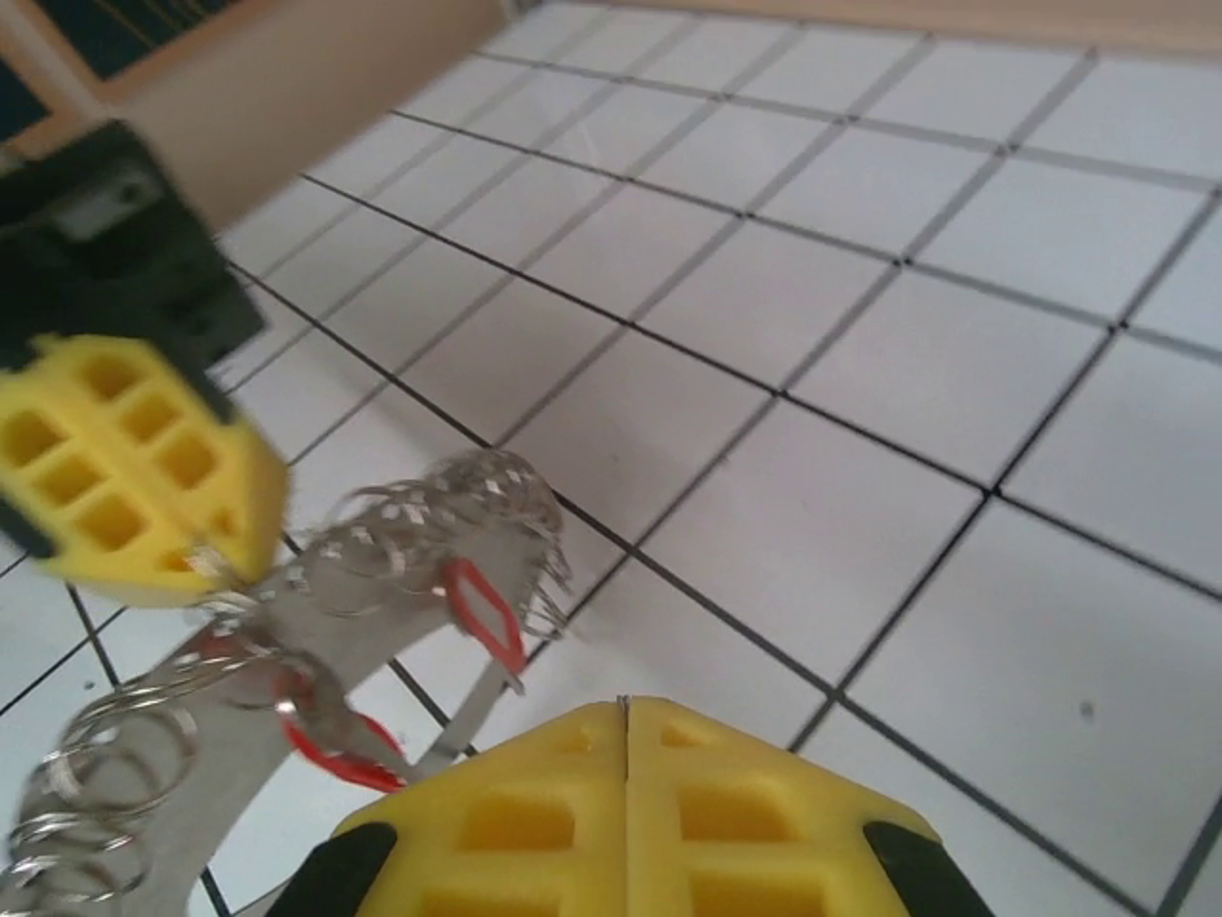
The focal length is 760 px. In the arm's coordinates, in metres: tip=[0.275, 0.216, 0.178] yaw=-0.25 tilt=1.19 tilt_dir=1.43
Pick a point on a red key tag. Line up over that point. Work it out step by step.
Red key tag: at (489, 619)
Where the gripper would land: below the image
Offset right in the image ≈ -0.062 m
Offset up in the image ≈ 0.073 m
Image right, in the arm's axes = (cos(yaw), sin(yaw)) = (cos(-0.25), sin(-0.25)) = (0.969, -0.247)
Image up, in the arm's axes = (-sin(yaw), cos(yaw)) = (0.247, 0.969)
Move = offset right × image right + offset up × image up = -0.062 × (0.969, -0.247) + 0.073 × (0.247, 0.969) = (-0.042, 0.086) m
New position = tip + move = (0.275, 0.216) + (-0.042, 0.086) = (0.233, 0.302) m
Length of the move = √((-0.042)² + 0.086²) = 0.096 m
Already lined up (within 0.02 m)? 0.096 ≥ 0.02, so no
